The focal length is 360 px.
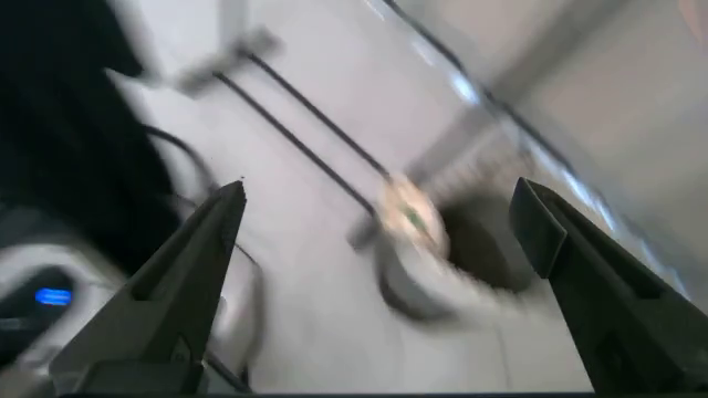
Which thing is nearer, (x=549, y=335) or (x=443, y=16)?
(x=549, y=335)

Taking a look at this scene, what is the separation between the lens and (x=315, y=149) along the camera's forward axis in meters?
1.176

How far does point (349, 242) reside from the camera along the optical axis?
109.2 cm

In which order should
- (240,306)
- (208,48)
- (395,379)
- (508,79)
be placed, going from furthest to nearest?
1. (508,79)
2. (208,48)
3. (395,379)
4. (240,306)

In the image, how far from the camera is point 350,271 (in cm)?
105.9

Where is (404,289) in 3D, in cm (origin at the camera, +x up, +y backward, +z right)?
(-23.2, -91.6, 14.2)

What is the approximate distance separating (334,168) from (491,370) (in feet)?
2.599

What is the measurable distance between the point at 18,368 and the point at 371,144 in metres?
1.051

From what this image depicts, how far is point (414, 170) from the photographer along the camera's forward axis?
1268 millimetres

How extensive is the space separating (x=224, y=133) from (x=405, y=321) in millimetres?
786

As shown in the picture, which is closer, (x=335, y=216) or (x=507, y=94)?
(x=335, y=216)

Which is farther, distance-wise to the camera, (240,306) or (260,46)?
(260,46)

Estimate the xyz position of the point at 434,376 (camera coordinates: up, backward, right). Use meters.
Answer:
(-0.510, -1.017, 0.245)

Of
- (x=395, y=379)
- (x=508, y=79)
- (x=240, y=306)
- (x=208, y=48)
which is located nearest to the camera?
(x=240, y=306)

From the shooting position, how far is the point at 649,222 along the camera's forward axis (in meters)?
1.494

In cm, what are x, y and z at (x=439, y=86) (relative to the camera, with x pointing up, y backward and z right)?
(46.2, -147.4, 37.5)

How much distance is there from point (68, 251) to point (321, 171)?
787 mm

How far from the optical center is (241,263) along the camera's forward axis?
735mm

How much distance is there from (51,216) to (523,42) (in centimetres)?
146.2

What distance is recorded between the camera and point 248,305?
2.342ft

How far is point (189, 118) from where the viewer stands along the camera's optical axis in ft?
3.525

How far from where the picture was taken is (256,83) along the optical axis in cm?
120.0

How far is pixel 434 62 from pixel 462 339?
1101 mm
